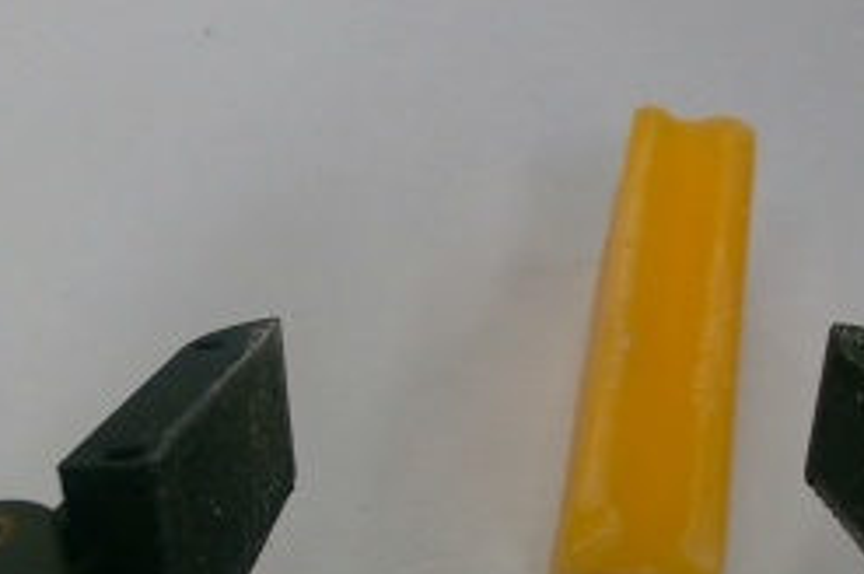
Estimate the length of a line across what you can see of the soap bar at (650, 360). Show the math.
True size ≈ 3.0 cm
Edge pixels: (589, 351), (735, 374)
Apparent size = sqrt((735 - 589)^2 + (374 - 351)^2) = 148 px
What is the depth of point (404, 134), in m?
0.26
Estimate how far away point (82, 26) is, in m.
0.28
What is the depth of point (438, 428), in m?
0.22
